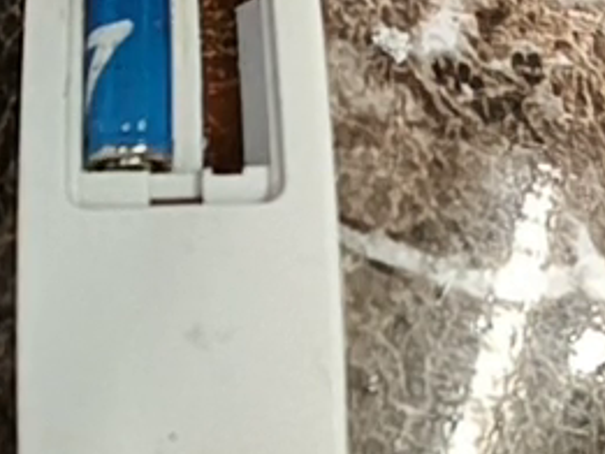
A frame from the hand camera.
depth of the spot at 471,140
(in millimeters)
Looks like 117 mm.
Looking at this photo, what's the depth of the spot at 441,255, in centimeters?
Close to 11.2 cm.
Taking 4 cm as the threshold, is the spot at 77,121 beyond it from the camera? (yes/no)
Yes
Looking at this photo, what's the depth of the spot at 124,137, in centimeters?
The depth is 8.6 cm.
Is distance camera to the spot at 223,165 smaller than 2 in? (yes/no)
No
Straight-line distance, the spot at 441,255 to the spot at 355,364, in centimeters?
Roughly 2.0 cm in a straight line.
